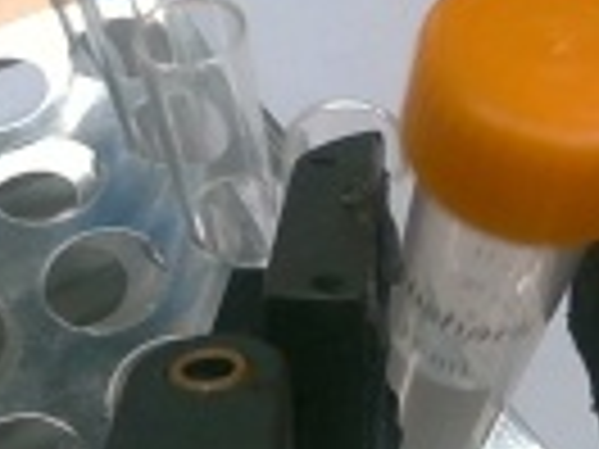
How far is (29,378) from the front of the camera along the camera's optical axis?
141 mm

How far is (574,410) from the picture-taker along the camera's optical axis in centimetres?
21.9

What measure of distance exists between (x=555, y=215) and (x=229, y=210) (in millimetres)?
72

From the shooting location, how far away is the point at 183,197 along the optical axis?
15.3cm

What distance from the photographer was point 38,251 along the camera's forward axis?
0.155m

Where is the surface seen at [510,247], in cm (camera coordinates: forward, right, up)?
(8.7, 1.9, -0.2)

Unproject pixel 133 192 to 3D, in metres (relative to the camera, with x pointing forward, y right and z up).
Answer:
(0.162, -0.026, 0.005)

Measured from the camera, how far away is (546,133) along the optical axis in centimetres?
7.9

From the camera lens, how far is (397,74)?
0.287m

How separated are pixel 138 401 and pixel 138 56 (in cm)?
7.7

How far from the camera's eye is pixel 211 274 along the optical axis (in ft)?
0.498

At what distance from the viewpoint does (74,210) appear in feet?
0.524

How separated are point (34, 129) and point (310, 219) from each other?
0.301ft

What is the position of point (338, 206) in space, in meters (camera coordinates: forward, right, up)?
(0.095, 0.004, 0.002)

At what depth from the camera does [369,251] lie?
87 millimetres
